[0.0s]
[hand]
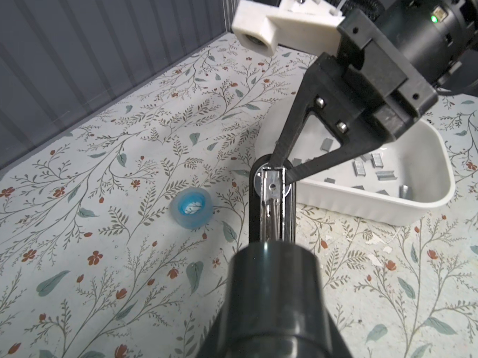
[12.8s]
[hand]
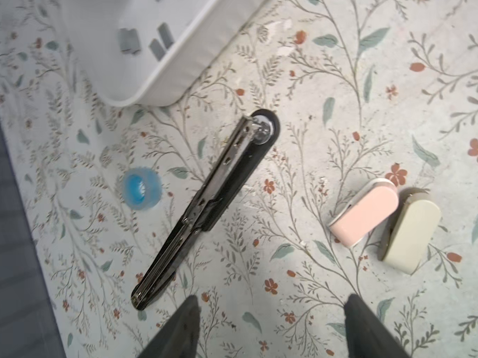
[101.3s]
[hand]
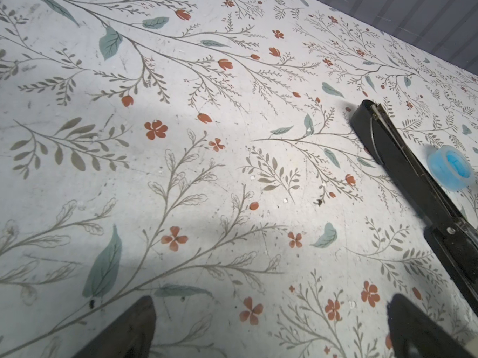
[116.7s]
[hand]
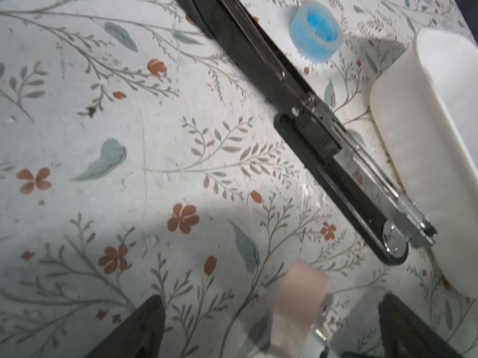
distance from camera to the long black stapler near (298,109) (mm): 161
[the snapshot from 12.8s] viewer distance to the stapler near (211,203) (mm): 261
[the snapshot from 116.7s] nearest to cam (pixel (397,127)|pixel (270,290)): pixel (270,290)
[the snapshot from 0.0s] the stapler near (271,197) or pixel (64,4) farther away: pixel (64,4)
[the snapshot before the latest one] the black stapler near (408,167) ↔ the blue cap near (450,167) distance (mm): 81
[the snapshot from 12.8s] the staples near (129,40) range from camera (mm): 322
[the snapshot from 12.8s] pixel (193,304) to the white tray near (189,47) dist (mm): 210
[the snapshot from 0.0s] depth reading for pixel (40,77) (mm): 449
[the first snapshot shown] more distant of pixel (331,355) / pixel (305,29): pixel (305,29)
